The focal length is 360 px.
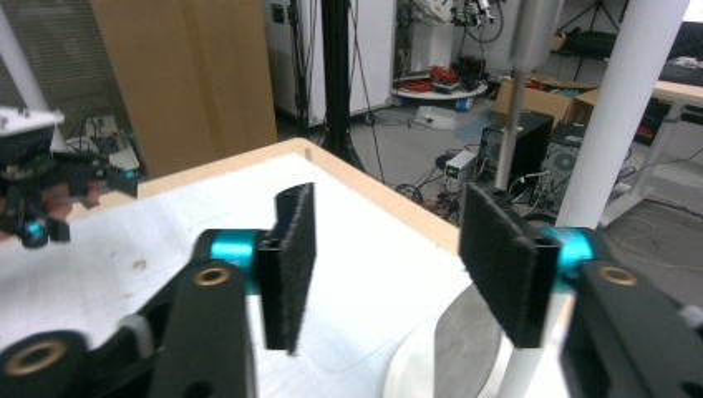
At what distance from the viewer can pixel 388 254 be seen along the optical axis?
483 mm

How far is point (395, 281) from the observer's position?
1.449ft

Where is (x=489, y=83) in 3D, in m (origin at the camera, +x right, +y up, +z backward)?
(1.160, 0.962, -3.015)

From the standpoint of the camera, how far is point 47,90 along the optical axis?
2.05 meters

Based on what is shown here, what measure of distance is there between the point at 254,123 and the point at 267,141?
0.14 metres

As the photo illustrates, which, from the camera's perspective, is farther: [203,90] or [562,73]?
[562,73]

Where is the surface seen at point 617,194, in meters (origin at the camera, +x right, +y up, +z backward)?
(1.284, 0.017, -1.728)

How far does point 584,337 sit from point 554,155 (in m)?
1.70

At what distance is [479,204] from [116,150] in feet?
7.77

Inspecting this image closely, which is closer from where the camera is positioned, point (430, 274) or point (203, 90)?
point (430, 274)

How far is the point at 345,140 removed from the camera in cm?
161.8

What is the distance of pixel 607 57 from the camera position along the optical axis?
230.4 centimetres

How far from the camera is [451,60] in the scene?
3254 mm

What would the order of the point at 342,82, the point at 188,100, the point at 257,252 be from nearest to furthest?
the point at 257,252
the point at 342,82
the point at 188,100

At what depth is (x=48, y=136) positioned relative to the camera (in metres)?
0.38

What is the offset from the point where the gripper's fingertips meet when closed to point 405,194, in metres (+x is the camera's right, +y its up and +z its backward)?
(0.257, 0.024, -1.678)

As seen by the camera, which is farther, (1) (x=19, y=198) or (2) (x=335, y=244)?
(2) (x=335, y=244)

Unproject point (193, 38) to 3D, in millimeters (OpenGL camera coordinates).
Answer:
(-749, 754, -1696)

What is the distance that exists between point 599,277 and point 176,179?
29.00 inches

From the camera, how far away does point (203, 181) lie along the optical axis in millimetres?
660

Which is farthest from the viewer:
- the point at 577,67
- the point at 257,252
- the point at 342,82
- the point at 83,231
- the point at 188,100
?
the point at 577,67

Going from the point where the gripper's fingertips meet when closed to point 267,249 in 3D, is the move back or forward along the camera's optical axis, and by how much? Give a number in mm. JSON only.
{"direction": "back", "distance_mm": 39}

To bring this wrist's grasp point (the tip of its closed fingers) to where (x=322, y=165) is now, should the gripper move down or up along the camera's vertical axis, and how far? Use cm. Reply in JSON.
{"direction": "up", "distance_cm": 7.5}

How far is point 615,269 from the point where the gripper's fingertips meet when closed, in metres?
0.06

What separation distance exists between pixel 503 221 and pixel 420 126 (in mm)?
2620

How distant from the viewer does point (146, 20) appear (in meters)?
1.57

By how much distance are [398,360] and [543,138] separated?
164.6 cm
